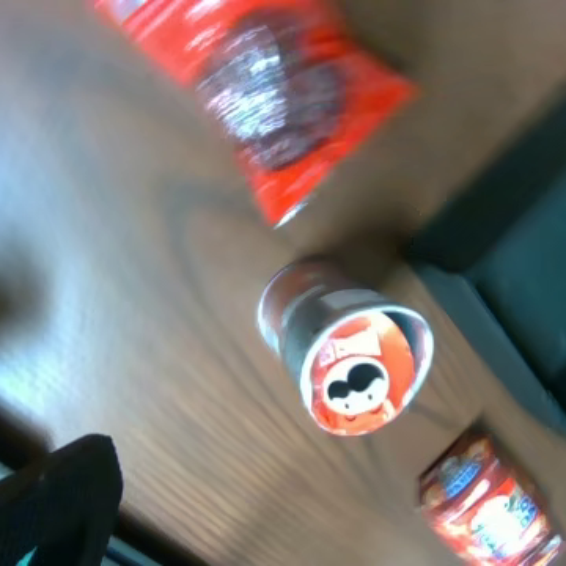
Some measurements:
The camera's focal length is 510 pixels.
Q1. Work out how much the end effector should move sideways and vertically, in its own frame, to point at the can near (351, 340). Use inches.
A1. 0.1 right, then 2.8 down

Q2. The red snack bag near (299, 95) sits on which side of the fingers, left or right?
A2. left

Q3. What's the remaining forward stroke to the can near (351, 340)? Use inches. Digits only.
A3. 6.1

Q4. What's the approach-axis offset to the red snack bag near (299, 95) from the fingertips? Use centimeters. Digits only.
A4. 22.1

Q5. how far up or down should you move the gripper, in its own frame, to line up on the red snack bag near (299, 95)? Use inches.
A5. 1.7 up

